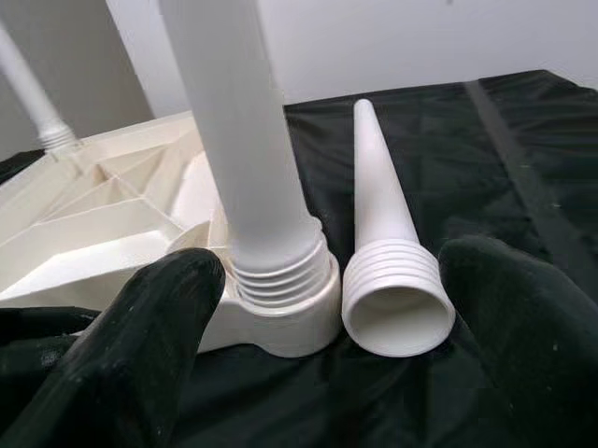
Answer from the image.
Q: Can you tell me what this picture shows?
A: A gripper with dark fingers is positioned near a loose tapered white plastic leg, beside an upturned white plastic piece with legs fitted to it, on a black covering.
Q: What's the spatial distance between the fitted corner leg located at (x=247, y=159) and the loose tapered white plastic leg located at (x=389, y=252)? I need it in cm.
A: approximately 7.9 centimetres
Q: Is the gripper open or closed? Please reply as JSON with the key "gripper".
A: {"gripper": "open"}
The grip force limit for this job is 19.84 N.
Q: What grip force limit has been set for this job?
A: 19.84 N
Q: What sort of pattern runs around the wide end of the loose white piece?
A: It has a series of raised rings or ridges running around it.
